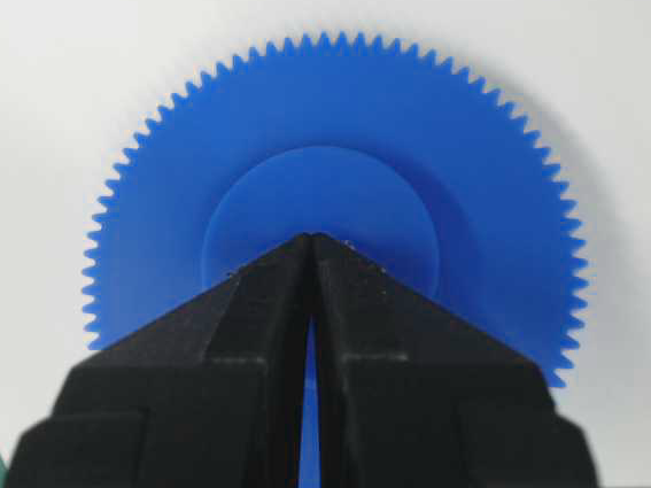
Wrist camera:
raised hub position in the image - (319,219)
